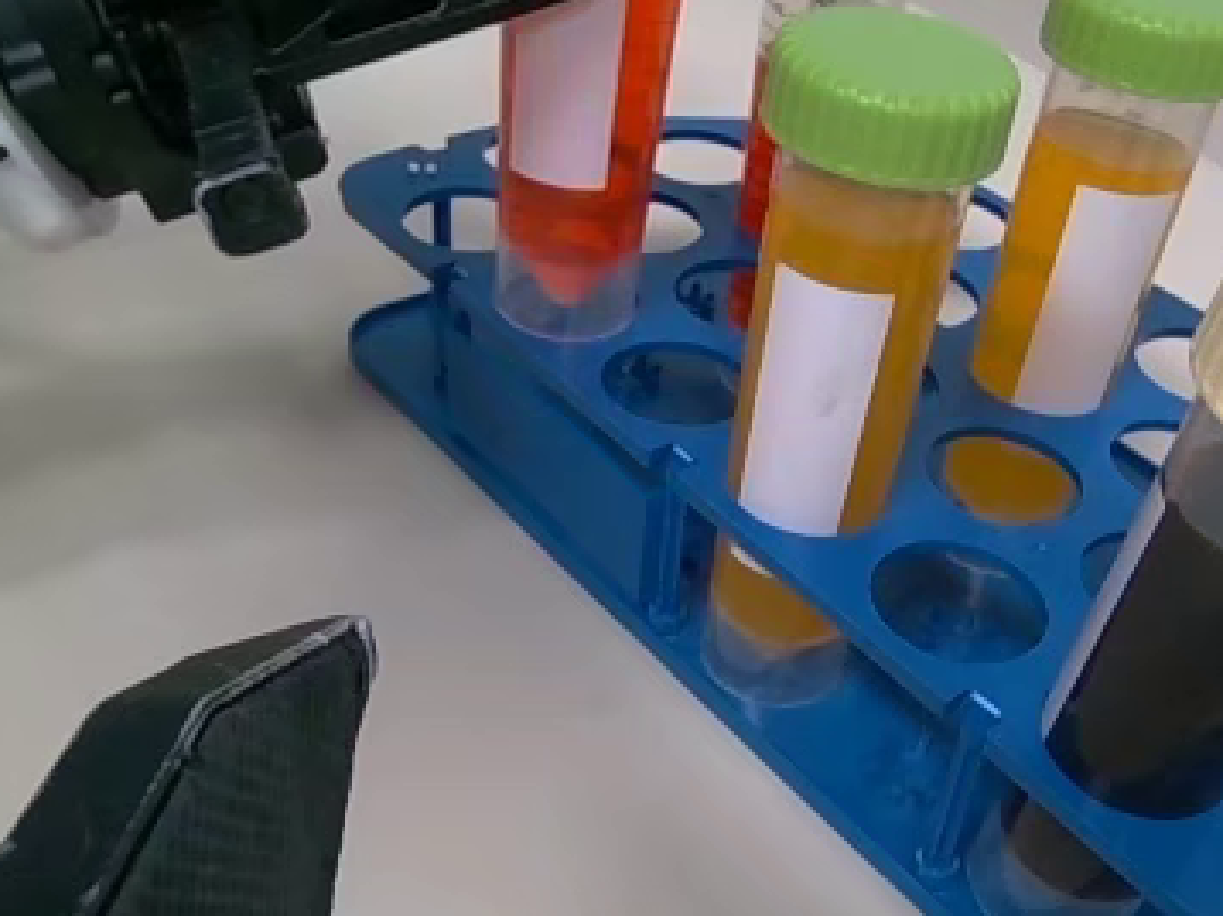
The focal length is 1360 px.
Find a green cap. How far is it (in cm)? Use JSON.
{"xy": [889, 100], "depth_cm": 17.3}
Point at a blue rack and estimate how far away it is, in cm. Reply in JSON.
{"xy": [596, 442], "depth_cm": 24.7}
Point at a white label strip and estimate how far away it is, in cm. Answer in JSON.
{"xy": [821, 326], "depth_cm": 19.7}
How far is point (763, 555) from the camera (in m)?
0.216
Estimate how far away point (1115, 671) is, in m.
0.175
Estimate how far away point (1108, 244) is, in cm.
23.5
